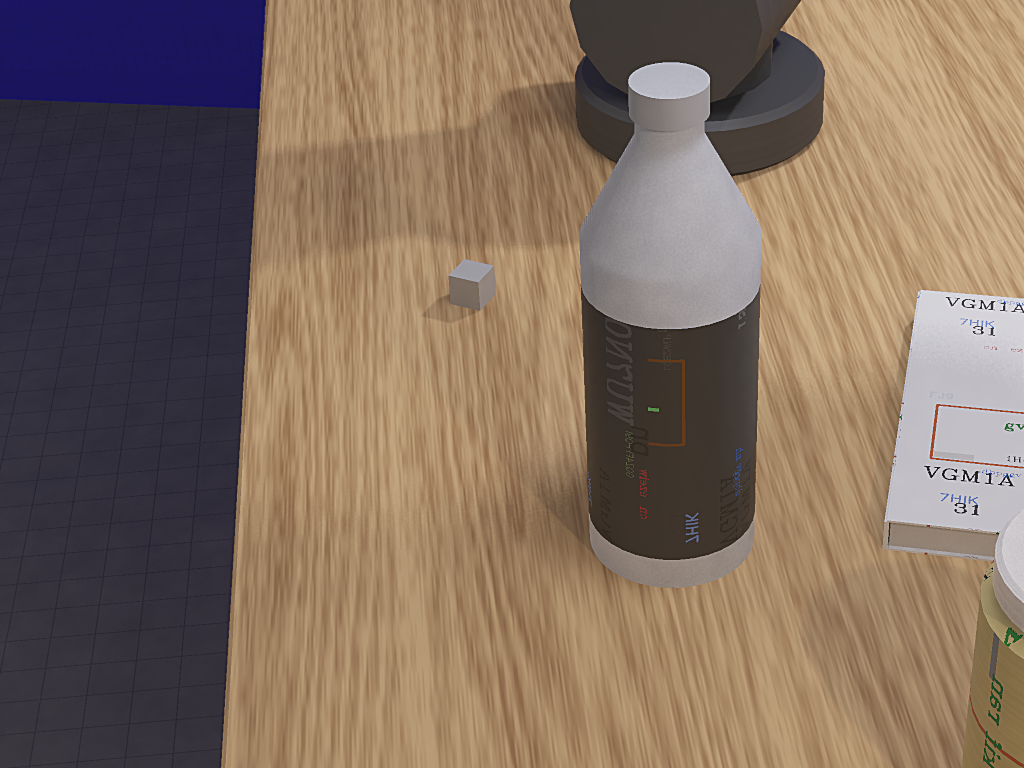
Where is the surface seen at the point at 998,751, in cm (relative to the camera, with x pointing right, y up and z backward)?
(16.2, -12.3, -67.7)

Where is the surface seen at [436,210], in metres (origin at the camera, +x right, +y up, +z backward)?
(-0.041, 0.094, -1.103)

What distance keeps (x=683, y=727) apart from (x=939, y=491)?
0.17 meters

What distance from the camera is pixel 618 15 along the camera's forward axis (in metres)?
1.09

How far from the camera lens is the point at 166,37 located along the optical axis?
3.24 m

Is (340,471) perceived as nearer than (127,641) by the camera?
Yes

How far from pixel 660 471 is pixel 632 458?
0.01 meters

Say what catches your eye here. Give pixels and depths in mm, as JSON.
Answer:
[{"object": "cube", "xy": [472, 284], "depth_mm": 1011}]

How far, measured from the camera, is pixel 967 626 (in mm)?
810

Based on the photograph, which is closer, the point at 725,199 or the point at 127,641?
the point at 725,199

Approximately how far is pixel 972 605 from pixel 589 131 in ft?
1.38

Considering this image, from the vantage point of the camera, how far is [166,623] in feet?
7.42

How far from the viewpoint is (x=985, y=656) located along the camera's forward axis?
0.67m

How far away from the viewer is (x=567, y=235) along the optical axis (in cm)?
107.5

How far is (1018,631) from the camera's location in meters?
0.65

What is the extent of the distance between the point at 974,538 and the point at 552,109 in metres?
0.45

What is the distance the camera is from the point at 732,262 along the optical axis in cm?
75.8

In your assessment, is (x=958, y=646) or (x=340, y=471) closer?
(x=958, y=646)
